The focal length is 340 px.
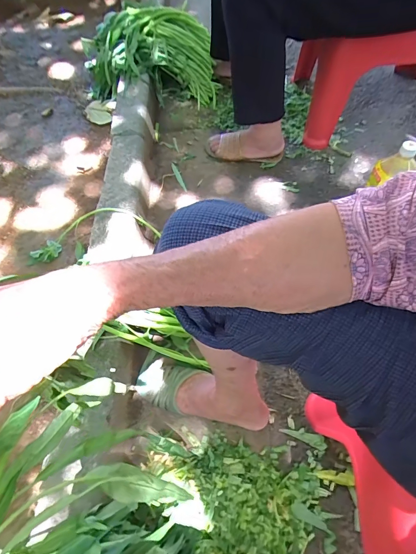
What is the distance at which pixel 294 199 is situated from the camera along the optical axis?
0.927 meters

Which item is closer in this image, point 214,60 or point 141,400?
point 141,400

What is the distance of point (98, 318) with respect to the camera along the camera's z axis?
0.687ft

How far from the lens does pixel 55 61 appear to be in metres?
1.256

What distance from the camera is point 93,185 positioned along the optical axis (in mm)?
972

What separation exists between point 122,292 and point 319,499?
576mm

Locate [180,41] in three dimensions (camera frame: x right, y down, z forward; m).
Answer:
(-0.090, -0.759, 1.085)

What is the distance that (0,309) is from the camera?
202mm

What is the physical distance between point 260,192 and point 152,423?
2.099 feet

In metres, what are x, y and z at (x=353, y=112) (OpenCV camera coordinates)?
(0.477, -0.540, 1.121)

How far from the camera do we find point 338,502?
584 mm

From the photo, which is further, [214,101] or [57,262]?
[214,101]

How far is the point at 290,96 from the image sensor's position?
1.143 m

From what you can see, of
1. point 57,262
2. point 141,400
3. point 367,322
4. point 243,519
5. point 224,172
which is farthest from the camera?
point 224,172

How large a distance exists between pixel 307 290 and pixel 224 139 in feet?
2.781

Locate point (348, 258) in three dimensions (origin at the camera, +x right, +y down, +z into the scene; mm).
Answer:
(100, -13, 245)

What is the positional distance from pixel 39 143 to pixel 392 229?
1132mm

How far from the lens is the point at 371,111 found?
3.722 ft

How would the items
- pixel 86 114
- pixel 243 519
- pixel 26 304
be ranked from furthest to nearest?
1. pixel 86 114
2. pixel 243 519
3. pixel 26 304

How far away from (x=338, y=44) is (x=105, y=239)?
2.341ft

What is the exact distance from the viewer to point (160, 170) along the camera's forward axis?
40.31 inches

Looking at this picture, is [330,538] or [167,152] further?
[167,152]

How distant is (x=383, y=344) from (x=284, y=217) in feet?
0.432
